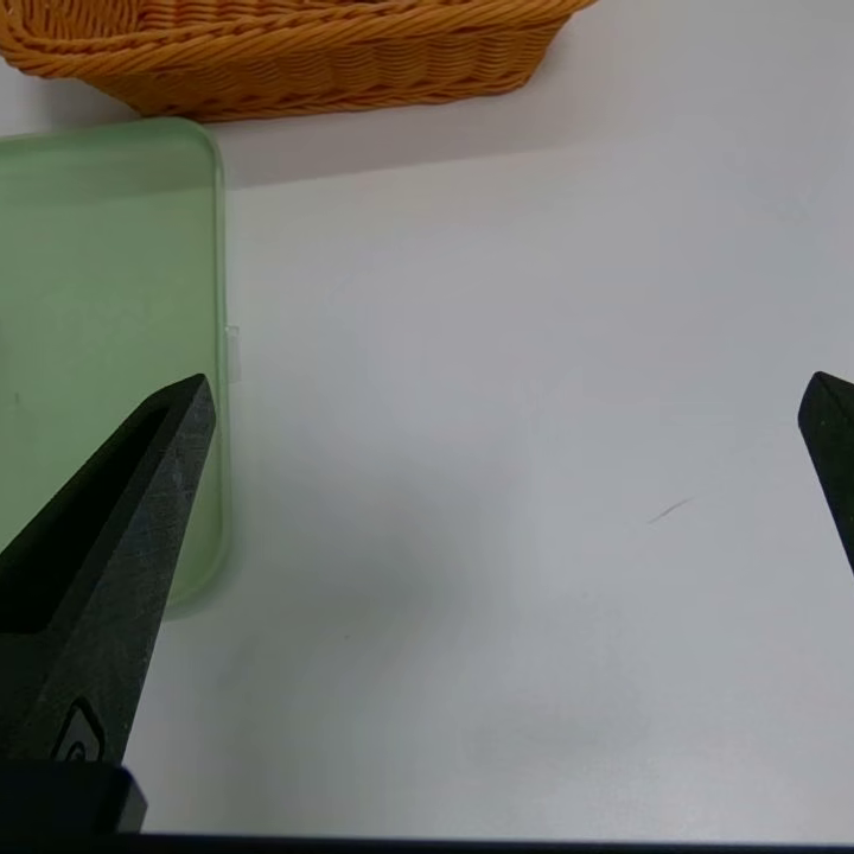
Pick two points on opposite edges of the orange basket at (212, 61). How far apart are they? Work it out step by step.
Physical size: about 25.8 cm
Edges: (6, 60), (541, 60)
Apparent size = 541 - 6 = 535 px
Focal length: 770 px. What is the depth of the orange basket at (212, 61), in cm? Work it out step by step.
Depth = focal length * physical size / apparent size = 770 * 25.8 / 535 = 37.1 cm
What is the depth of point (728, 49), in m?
0.439
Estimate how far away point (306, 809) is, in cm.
31.4
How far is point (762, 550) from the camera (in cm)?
34.0
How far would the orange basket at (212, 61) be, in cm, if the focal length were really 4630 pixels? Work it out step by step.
Depth = focal length * physical size / apparent size = 4630 * 25.8 / 535 = 223.3 cm
